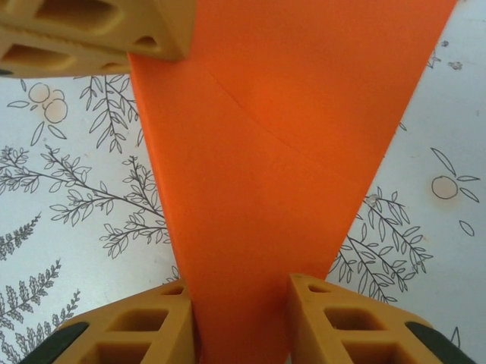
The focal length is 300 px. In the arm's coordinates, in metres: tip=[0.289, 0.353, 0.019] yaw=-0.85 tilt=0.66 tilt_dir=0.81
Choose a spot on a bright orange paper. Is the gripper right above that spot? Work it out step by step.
Bright orange paper: pixel (269, 128)
Where the gripper would land: (245, 290)
Offset right in the picture ≈ 0.007 m
Offset up in the picture ≈ 0.051 m
Picture right, in the arm's axes = (cos(yaw), sin(yaw)) = (cos(-0.85), sin(-0.85)) = (0.660, -0.751)
Picture up, in the arm's axes = (-sin(yaw), cos(yaw)) = (0.751, 0.660)
Move = offset right × picture right + offset up × picture up = 0.007 × (0.660, -0.751) + 0.051 × (0.751, 0.660) = (0.043, 0.028) m
Target = tip + move = (0.289, 0.353) + (0.043, 0.028) = (0.332, 0.381) m
Length of the move = √(0.043² + 0.028²) = 0.051 m
Lined up (within 0.02 m)? 0.051 ≥ 0.02, so no
